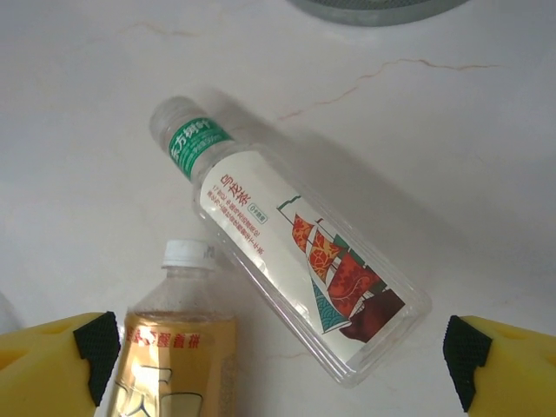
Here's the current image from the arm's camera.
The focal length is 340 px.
In a photo editor, should I drag the green-capped bottle located at [295, 270] left or right to bring it horizontally closer to the white-capped bottle located at [178, 340]?
=> left
Reading this photo right to left, which comes first, the green-capped bottle located at [295, 270] or the white-capped bottle located at [178, 340]?
=> the green-capped bottle
